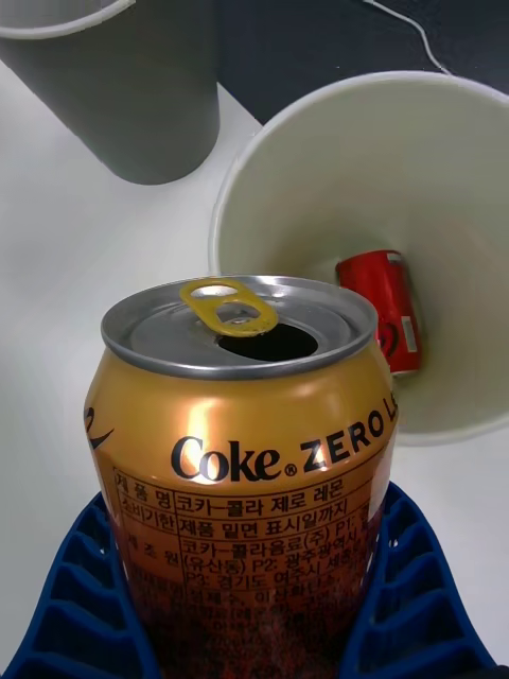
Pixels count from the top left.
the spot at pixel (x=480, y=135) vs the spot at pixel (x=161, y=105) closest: The spot at pixel (x=480, y=135).
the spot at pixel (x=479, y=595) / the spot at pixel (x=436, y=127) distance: 42 centimetres.
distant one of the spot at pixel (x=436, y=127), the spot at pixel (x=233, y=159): The spot at pixel (x=233, y=159).
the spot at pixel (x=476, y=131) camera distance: 26 centimetres.
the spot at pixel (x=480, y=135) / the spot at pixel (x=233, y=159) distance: 30 centimetres.
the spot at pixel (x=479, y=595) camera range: 40 centimetres.
